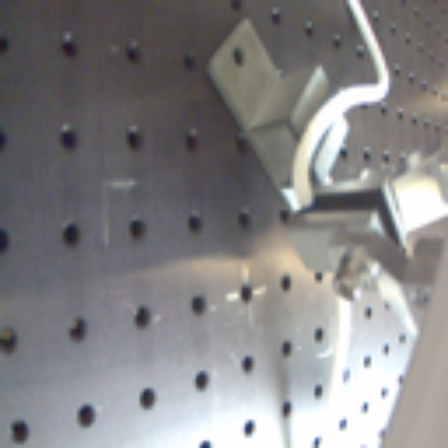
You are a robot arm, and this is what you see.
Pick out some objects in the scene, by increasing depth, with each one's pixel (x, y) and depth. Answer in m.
1. perforated metal panel: [155, 292]; 0.135 m
2. metal bracket: [271, 110]; 0.151 m
3. white cable: [358, 96]; 0.158 m

